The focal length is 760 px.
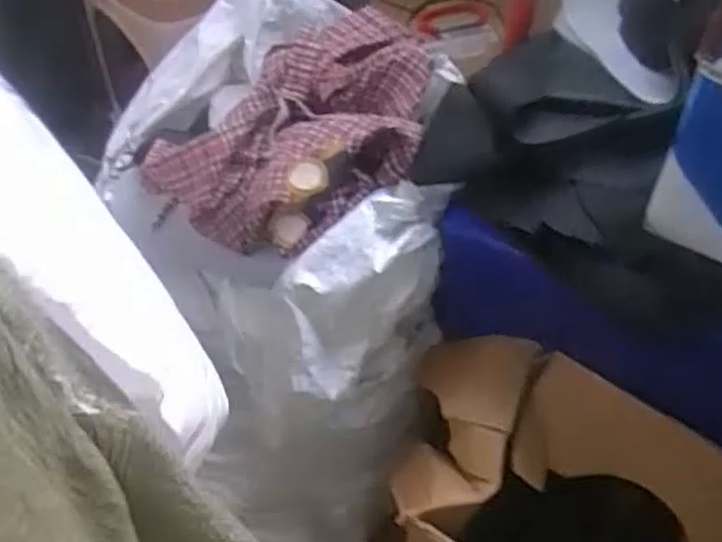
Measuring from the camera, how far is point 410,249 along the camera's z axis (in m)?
0.667

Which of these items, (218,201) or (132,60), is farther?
(132,60)

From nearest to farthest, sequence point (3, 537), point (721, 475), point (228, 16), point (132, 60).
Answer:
1. point (3, 537)
2. point (721, 475)
3. point (228, 16)
4. point (132, 60)

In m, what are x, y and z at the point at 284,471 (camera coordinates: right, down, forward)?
(-0.079, 0.201, 0.773)

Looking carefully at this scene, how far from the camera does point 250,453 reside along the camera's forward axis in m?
0.756

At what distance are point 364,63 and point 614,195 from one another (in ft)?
0.894

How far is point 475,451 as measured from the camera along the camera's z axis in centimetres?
68.1

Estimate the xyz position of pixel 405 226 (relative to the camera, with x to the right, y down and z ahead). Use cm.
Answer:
(3.7, -4.0, 67.9)

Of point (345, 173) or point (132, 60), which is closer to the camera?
point (345, 173)

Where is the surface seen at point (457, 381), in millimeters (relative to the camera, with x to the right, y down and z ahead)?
(86, 101, 726)

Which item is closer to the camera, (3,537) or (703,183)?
(3,537)

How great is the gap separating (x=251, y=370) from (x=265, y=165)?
199 millimetres

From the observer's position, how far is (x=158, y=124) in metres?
0.825

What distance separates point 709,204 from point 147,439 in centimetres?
45.2

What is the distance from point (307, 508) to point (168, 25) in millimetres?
602

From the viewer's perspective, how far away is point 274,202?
0.676 m

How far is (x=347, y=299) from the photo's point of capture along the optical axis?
667 millimetres

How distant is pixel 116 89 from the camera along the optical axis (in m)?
1.131

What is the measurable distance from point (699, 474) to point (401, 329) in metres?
0.275

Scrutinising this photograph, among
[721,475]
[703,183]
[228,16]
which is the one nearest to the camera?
[703,183]

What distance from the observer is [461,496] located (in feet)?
2.140

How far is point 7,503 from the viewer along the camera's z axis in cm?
22.8

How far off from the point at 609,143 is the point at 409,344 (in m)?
0.261
